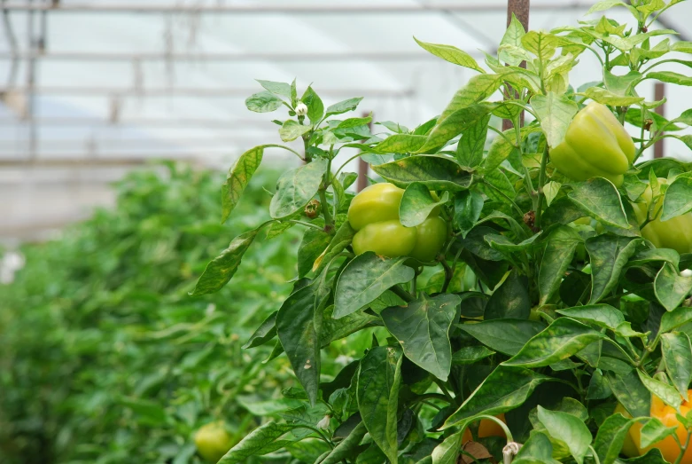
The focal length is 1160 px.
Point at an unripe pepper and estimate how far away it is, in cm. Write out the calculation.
Position in the image: (390, 228)
Edge pixels: (349, 207), (441, 248)
Apparent span = √((441 - 349)² + (248 - 207)²) = 101 px
Real span ≈ 9.6 cm
Depth = focal length × real span / apparent span = 1160 × 9.6 / 101 = 110.3 cm
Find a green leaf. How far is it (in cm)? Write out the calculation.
Position in the image: (304, 334)
Edge pixels: (303, 287), (313, 405)
Apparent span = √((313 - 303)² + (405 - 287)²) = 118 px
Real span ≈ 11.3 cm
Depth = focal length × real span / apparent span = 1160 × 11.3 / 118 = 111.1 cm
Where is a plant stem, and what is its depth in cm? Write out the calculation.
Position in the image: (540, 186)
Edge pixels: (538, 229), (546, 140)
Apparent span = √((546 - 538)² + (229 - 140)²) = 89 px
Real span ≈ 8.5 cm
Depth = focal length × real span / apparent span = 1160 × 8.5 / 89 = 110.8 cm
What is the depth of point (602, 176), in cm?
106.6
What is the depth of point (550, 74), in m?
1.09
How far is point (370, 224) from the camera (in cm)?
110.2
